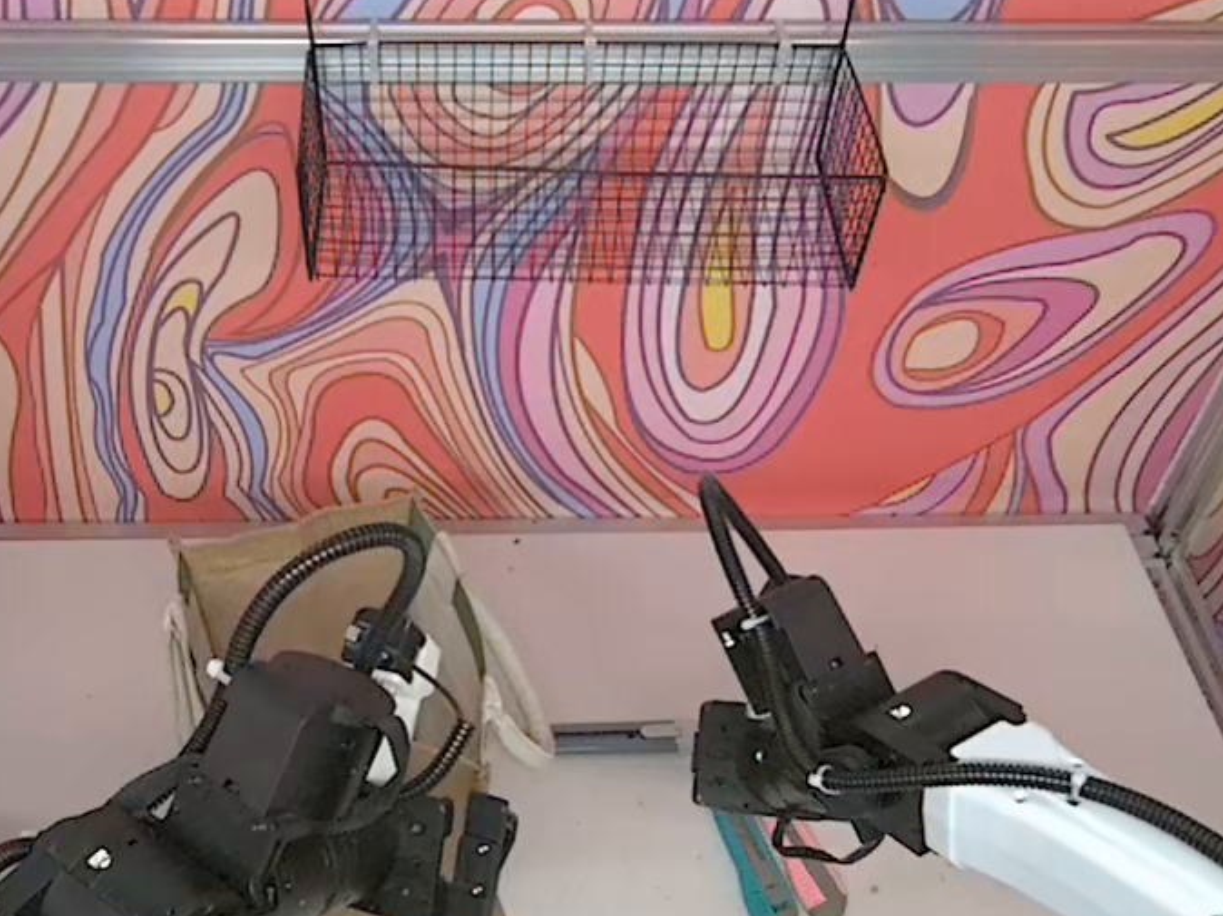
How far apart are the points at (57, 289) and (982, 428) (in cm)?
80.5
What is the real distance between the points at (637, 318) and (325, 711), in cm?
67.9
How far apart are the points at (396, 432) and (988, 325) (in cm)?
51.1
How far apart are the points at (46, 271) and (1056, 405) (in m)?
0.87
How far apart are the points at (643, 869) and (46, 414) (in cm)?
64.9
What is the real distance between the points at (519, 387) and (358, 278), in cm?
16.9
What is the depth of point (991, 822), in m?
0.58
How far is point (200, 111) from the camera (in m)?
0.97
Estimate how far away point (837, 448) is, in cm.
121.4
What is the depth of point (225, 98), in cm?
96.1
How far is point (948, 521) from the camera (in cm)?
127.1
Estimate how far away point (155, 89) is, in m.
0.95
